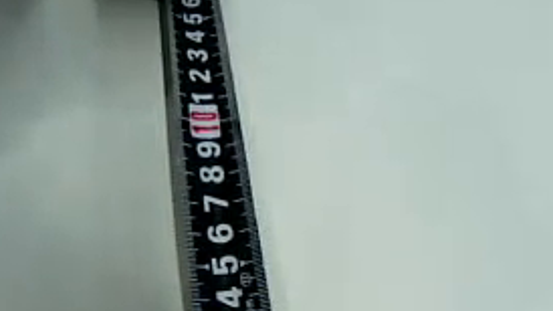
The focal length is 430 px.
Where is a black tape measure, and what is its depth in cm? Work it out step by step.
Pixel: (223, 267)
Endpoints: (177, 213), (250, 202)
Apparent span = sqrt((250 - 177)^2 + (213 - 202)^2) = 74 px
Actual span ≈ 2.2 cm
Depth = focal length * actual span / apparent span = 430 * 2.2 / 74 = 12.8 cm
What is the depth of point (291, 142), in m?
0.152
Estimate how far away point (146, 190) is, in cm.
14.7
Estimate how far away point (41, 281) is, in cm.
13.8
